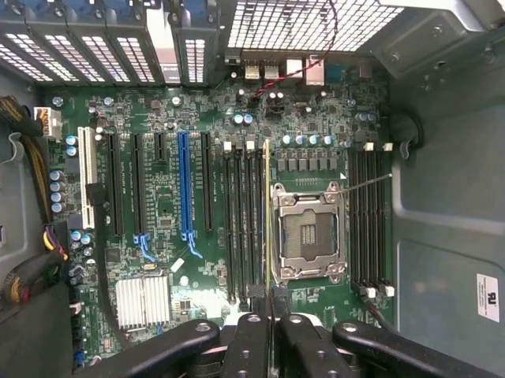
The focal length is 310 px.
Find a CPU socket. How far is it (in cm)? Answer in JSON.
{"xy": [308, 231], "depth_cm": 30.3}
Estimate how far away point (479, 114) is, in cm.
21.8
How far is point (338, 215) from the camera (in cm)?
30.8
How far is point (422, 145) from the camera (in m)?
0.279
